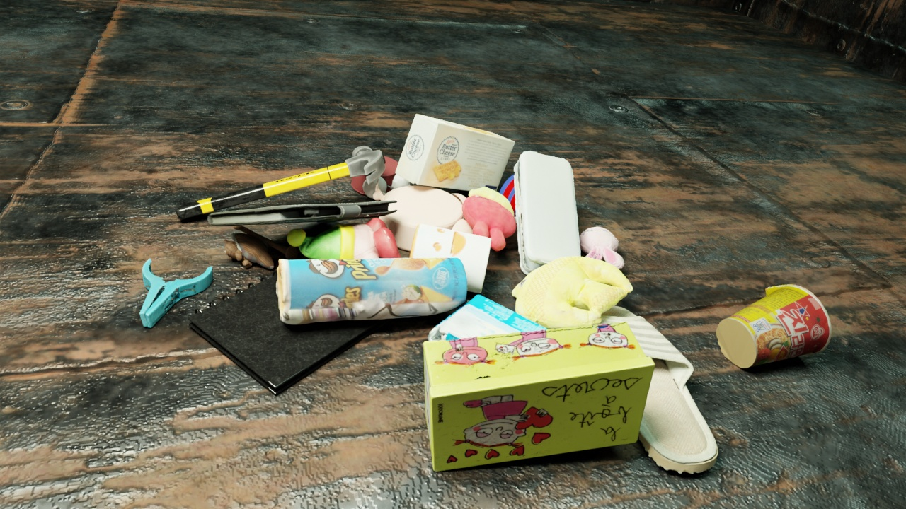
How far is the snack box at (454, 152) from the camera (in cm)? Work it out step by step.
Edges: (403, 146), (503, 171)
Real size across the view ~ 17.5 cm
Size in pixels = sqrt((503 - 403)**2 + (171 - 146)**2) = 103 px
Focal length ~ 650 px
Distance = focal length * real size / size in pixels = 650 * 17.5 / 103 = 110.4 cm
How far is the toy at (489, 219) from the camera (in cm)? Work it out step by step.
Edges: (468, 193), (514, 232)
Real size across the view ~ 9.2 cm
Size in pixels = sqrt((514 - 468)**2 + (232 - 193)**2) = 60 px
Distance = focal length * real size / size in pixels = 650 * 9.2 / 60 = 99.7 cm
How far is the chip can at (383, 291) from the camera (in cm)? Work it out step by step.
Edges: (275, 293), (468, 291)
Real size across the view ~ 23.9 cm
Size in pixels = sqrt((468 - 275)**2 + (293 - 291)**2) = 193 px
Distance = focal length * real size / size in pixels = 650 * 23.9 / 193 = 80.5 cm
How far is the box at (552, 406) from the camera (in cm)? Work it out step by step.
Edges: (425, 406), (650, 384)
Real size across the view ~ 23.0 cm
Size in pixels = sqrt((650 - 425)**2 + (406 - 384)**2) = 226 px
Distance = focal length * real size / size in pixels = 650 * 23.0 / 226 = 66.2 cm
